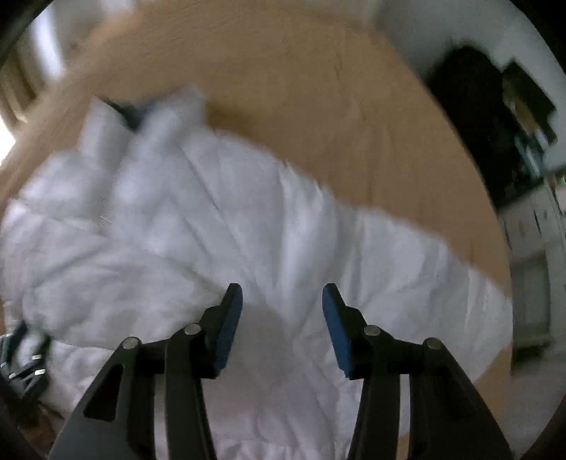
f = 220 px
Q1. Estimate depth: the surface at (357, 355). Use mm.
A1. 68

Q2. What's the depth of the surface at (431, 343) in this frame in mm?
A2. 64

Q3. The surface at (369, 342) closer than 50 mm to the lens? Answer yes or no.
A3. No.

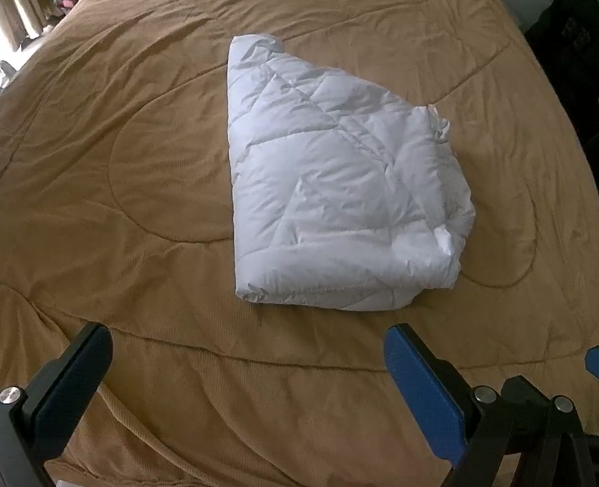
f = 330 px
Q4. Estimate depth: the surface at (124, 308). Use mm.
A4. 377

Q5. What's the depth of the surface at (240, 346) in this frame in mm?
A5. 387

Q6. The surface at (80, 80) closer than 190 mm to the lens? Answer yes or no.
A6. No.

